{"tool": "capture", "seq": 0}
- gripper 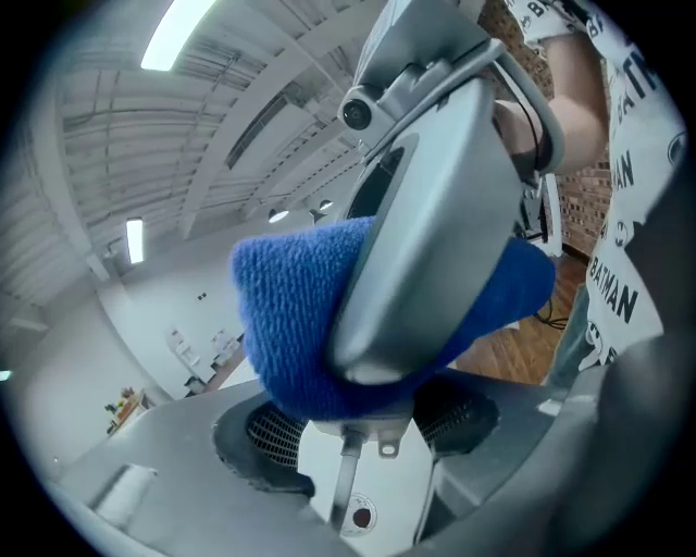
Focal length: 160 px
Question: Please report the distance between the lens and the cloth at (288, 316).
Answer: 50 mm

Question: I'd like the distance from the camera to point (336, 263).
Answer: 57 mm

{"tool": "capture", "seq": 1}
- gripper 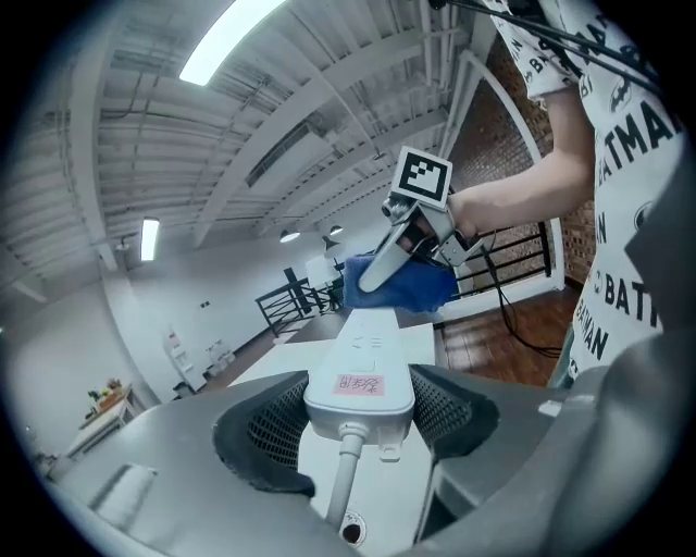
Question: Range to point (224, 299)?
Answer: 3267 mm

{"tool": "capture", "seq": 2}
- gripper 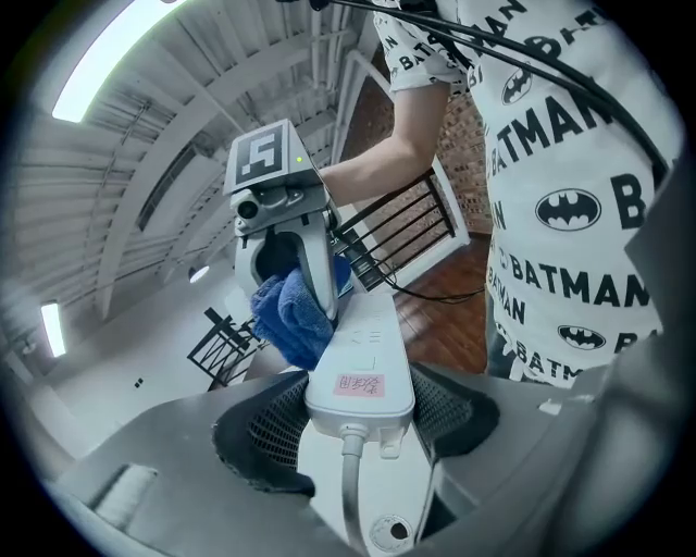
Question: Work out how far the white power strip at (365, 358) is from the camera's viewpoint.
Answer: 96 mm

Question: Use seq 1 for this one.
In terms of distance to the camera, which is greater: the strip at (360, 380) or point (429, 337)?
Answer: Point (429, 337)

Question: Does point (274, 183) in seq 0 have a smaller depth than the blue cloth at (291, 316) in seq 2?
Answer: No

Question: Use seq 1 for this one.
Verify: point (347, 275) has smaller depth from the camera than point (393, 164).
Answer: Yes

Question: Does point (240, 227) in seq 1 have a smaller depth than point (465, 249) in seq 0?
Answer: No

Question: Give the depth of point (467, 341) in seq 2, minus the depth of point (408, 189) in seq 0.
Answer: 877 mm

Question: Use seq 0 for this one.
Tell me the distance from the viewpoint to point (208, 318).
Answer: 2785 mm

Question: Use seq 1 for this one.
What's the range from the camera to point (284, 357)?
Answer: 671 mm

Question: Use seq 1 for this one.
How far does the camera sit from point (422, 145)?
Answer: 3203 mm

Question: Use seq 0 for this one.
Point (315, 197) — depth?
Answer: 4765 mm

